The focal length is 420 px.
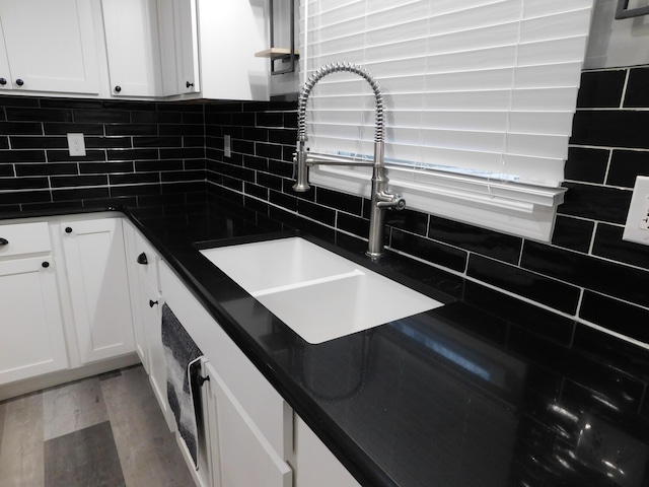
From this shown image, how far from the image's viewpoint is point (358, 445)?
547mm

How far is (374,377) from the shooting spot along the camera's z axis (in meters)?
0.70

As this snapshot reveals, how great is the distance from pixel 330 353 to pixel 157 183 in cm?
212

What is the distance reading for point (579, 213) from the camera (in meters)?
0.87

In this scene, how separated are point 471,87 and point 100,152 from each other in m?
2.09

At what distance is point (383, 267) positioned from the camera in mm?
1225

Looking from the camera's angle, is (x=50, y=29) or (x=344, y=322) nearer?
(x=344, y=322)

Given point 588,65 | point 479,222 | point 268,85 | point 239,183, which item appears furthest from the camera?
point 239,183

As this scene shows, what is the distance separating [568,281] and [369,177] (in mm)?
668

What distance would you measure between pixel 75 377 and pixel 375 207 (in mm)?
1979

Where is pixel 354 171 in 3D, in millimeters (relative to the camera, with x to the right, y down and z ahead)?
(101, -242, 1428)

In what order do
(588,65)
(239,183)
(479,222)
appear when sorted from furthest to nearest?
(239,183) > (479,222) > (588,65)

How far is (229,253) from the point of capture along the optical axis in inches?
59.1

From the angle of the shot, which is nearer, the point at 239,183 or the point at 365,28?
the point at 365,28

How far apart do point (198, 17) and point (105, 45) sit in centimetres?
67

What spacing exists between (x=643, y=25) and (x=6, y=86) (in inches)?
89.2

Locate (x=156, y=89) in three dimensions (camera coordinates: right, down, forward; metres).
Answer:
(-0.86, -0.79, 2.17)

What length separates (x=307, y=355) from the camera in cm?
76

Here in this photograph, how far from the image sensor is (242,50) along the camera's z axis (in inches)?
68.5

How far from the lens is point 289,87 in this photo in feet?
5.59

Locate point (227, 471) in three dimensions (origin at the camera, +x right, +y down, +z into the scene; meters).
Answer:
(-0.26, 0.62, 1.14)

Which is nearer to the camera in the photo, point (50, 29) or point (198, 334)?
point (198, 334)

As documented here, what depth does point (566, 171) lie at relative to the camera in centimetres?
88
